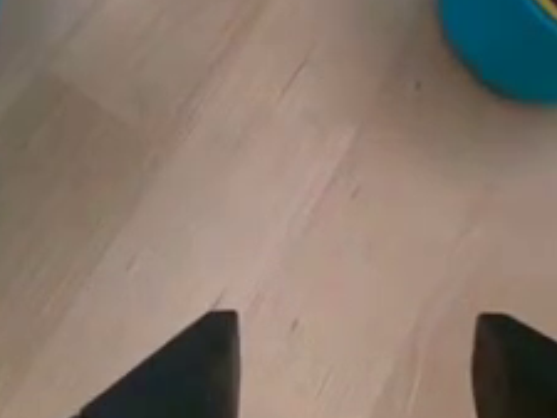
Query: Is it the case that point [43, 364] is closer to the camera than point [506, 144]?
a. Yes
b. No
Result: a
Query: i need the depth for point [340, 6]
a. 0.134 m
b. 0.276 m
c. 0.065 m
Result: b
Query: How far into the scene is point [184, 317], counting from the camera?
a. 0.568 m
b. 0.236 m
c. 0.366 m
d. 0.152 m
Result: b
Query: From the camera, how far is point [305, 337]?
a. 0.486 m
b. 0.122 m
c. 0.244 m
d. 0.061 m
Result: c
Query: Does point [513, 278] or point [63, 246] sit farther from the camera?
a. point [513, 278]
b. point [63, 246]
Result: a
Query: In three-dimensional space, how far apart are point [63, 246] and point [340, 6]?
a. 0.061 m
b. 0.125 m
Result: b
